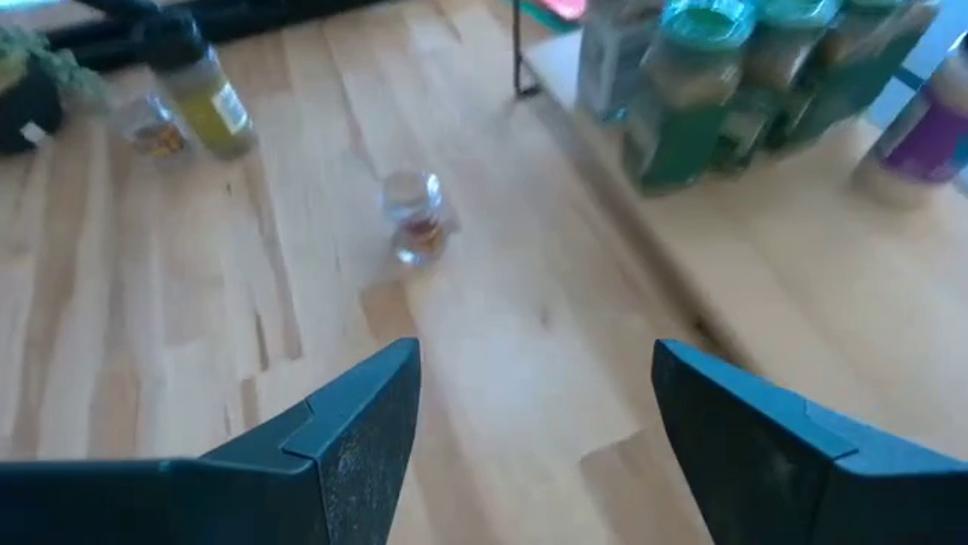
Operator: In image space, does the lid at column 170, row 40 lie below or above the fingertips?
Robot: above
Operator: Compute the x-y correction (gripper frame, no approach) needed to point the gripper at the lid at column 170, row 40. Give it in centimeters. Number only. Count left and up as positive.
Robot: [24.1, 9.1]
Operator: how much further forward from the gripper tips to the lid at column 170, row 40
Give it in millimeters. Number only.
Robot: 286
